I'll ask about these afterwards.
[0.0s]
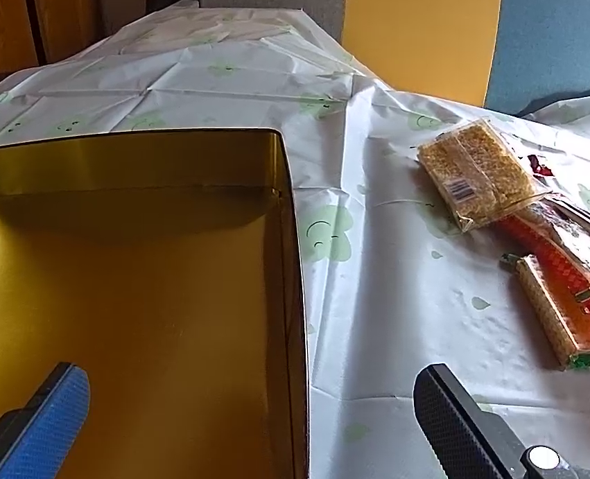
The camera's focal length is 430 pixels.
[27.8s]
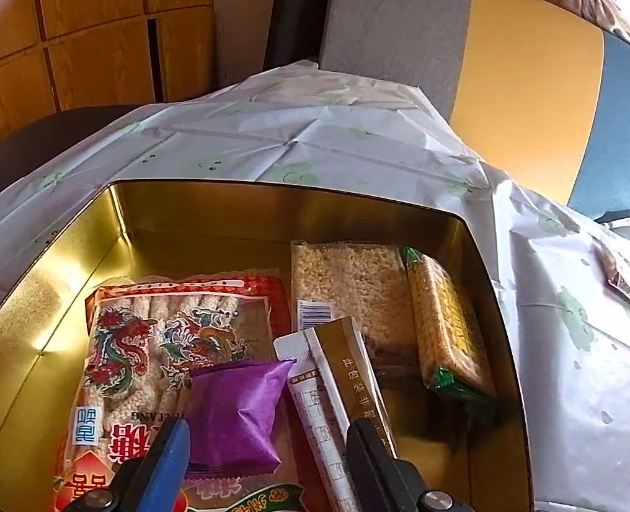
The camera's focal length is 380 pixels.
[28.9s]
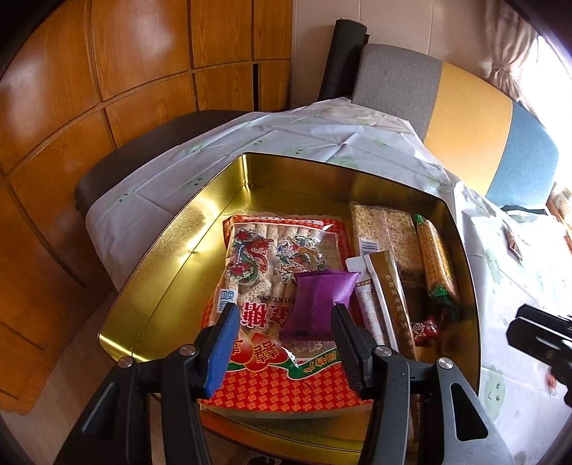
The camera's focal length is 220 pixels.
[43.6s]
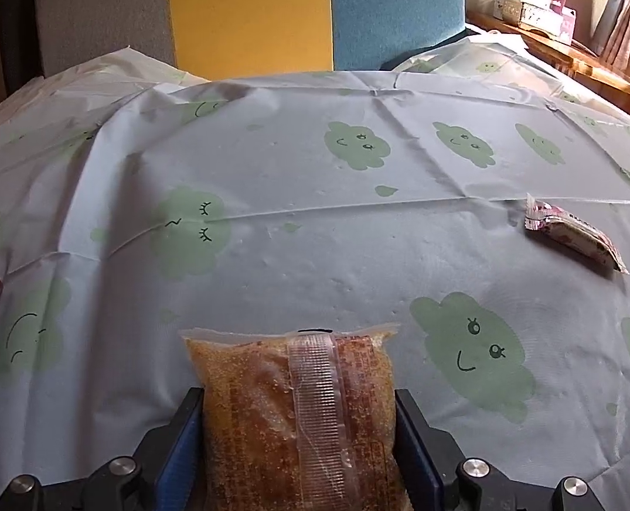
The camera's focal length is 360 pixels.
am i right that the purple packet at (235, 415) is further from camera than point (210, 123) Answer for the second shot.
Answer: No
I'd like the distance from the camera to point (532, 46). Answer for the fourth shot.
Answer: 74.1 centimetres
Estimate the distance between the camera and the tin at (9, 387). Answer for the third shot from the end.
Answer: 16.5 centimetres
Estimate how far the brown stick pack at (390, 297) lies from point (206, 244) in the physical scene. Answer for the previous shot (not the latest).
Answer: 19.2 centimetres
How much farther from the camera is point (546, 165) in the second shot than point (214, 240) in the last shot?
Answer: 69.4 centimetres
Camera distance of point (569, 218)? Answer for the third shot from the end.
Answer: 40.5 centimetres
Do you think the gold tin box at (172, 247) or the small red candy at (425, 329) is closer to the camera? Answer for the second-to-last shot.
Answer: The small red candy
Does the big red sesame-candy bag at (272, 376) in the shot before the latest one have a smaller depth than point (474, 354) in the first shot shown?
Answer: Yes
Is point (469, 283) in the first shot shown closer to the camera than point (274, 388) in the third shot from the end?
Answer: No
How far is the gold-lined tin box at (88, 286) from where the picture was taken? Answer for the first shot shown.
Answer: 25.5 centimetres
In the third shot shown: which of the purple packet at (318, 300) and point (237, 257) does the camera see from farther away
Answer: Point (237, 257)
